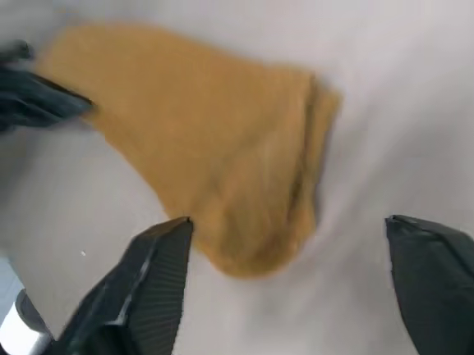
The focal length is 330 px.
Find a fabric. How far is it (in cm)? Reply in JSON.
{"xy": [223, 131], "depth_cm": 16.2}
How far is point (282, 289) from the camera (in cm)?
13.7
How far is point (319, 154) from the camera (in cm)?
14.5
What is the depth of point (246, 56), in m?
0.186
